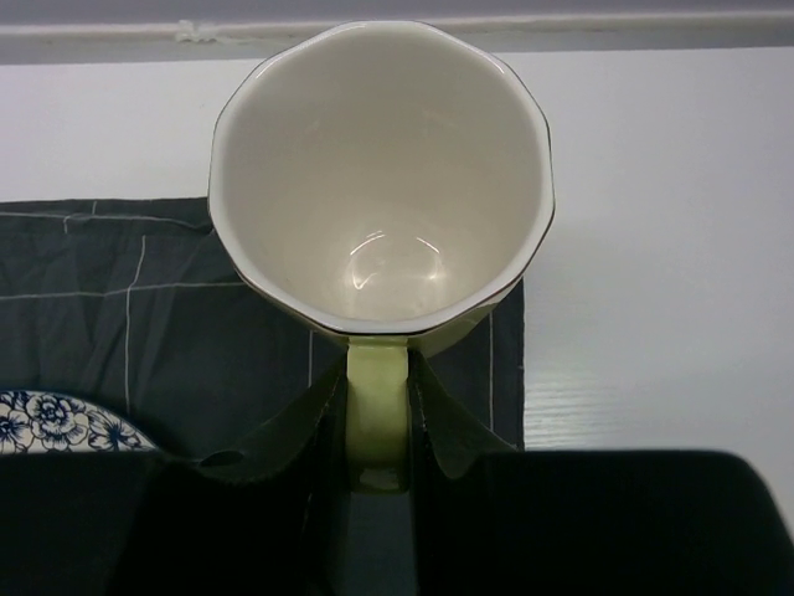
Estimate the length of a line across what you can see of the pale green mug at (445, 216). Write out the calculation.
True size ≈ 7.5 cm
Edge pixels: (278, 305), (550, 161)
Size in the image = √((550 − 278)² + (305 − 161)²) = 308 px
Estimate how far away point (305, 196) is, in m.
0.153
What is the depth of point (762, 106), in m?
0.307
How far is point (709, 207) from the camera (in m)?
0.287
